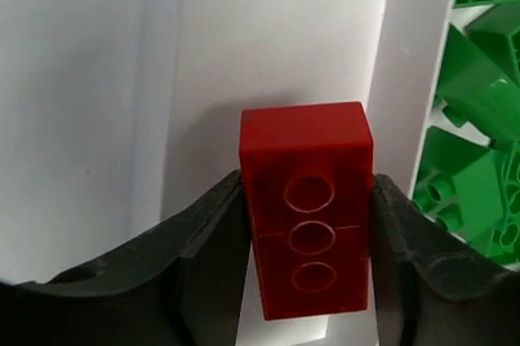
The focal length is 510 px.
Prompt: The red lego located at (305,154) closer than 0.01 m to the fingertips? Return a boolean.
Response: False

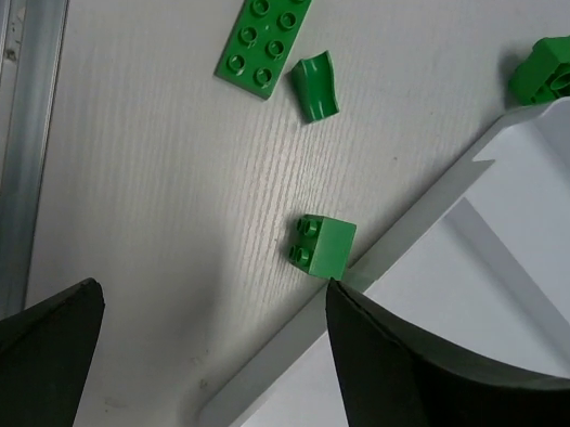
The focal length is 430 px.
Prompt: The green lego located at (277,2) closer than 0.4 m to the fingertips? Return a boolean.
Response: True

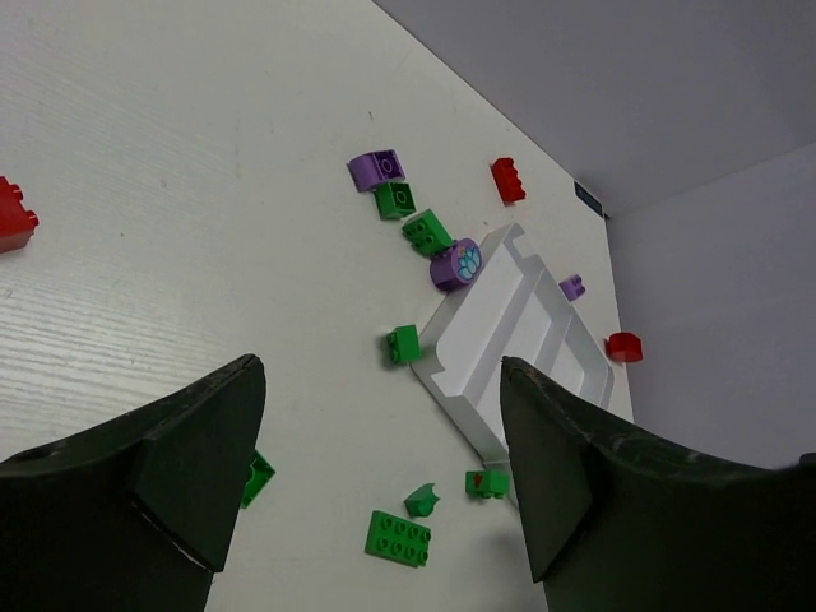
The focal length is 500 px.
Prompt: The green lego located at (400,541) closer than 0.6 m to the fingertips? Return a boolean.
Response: True

